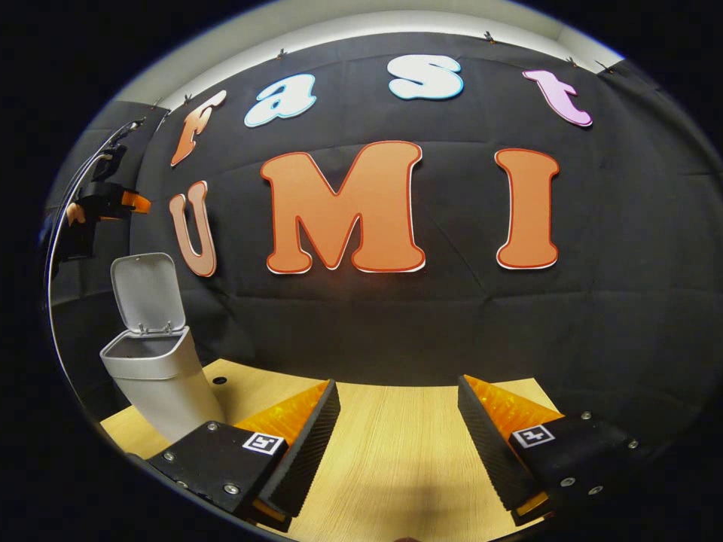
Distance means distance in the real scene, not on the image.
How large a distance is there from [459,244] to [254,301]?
1.747ft

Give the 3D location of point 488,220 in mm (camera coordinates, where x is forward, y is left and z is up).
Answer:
(444, -261, 123)

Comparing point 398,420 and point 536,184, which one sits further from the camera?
point 398,420

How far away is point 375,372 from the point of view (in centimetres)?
60.3

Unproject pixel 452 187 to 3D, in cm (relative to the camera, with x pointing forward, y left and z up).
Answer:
(44.5, -18.2, 19.8)

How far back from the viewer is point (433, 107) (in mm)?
418

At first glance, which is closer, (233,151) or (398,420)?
(398,420)

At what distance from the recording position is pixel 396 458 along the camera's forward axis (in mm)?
337

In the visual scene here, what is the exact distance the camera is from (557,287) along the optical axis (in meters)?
0.44

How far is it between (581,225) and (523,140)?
0.891ft

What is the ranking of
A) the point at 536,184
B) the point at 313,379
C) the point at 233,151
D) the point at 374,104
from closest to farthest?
the point at 536,184 → the point at 374,104 → the point at 233,151 → the point at 313,379

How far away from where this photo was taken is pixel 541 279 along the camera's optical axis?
1.458ft

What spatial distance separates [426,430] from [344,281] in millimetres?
434

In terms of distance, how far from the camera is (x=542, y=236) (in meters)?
0.42

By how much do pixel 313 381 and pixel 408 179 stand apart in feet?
2.20

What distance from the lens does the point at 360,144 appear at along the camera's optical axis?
0.46 m

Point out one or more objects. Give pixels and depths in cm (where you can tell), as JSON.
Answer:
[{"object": "pale wooden bench", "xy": [395, 451], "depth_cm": 36.1}, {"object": "bin", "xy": [159, 377]}]

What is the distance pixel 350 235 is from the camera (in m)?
0.50
